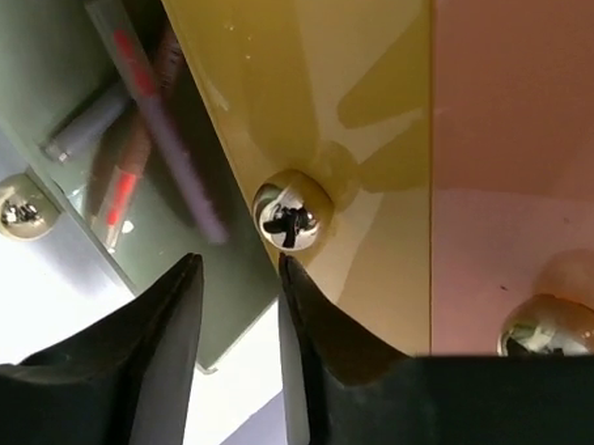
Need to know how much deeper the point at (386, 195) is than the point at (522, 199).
2.7 centimeters
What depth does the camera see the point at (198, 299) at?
13.3 centimeters
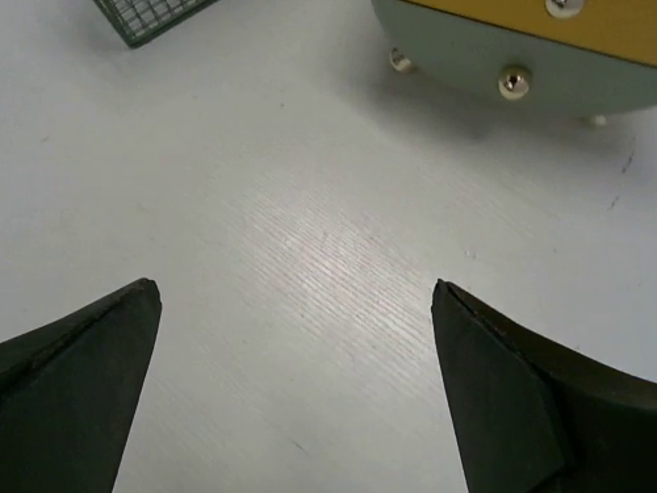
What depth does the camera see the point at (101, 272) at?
36.7 centimeters
